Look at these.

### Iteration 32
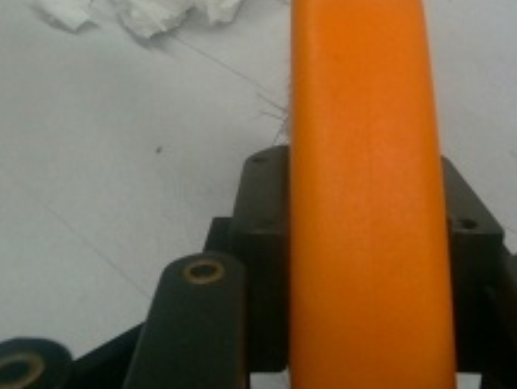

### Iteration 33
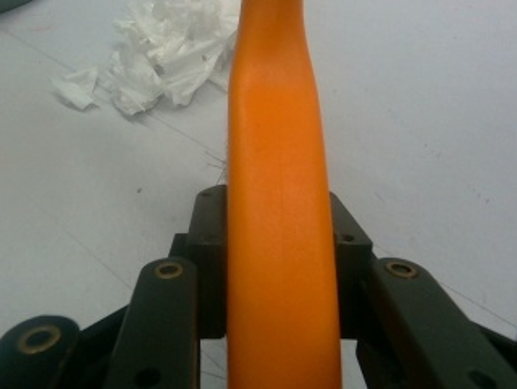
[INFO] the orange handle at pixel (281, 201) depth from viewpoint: 8cm
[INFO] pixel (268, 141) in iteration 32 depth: 21cm
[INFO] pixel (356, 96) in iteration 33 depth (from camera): 24cm

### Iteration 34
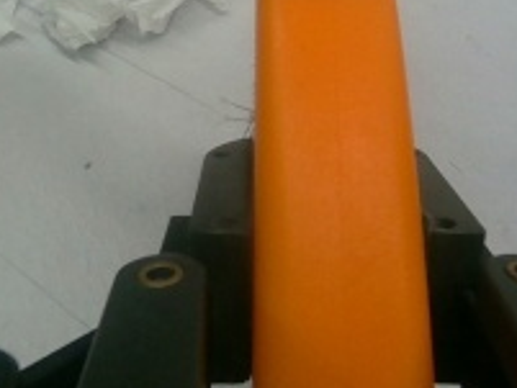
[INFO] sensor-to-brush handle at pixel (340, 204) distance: 8cm
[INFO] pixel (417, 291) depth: 7cm
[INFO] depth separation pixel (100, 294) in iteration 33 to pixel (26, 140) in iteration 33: 5cm
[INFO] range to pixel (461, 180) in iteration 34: 20cm
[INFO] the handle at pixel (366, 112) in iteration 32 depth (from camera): 8cm
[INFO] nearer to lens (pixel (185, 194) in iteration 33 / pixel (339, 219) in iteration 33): pixel (339, 219) in iteration 33
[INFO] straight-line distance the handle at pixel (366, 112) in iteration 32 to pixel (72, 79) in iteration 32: 20cm
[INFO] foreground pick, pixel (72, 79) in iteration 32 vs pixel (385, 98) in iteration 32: pixel (385, 98) in iteration 32
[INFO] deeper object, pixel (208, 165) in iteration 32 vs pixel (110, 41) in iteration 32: pixel (110, 41) in iteration 32
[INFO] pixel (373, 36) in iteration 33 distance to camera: 26cm
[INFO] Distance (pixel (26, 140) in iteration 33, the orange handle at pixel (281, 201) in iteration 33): 23cm
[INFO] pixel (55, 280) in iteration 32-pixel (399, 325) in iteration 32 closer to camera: pixel (399, 325) in iteration 32
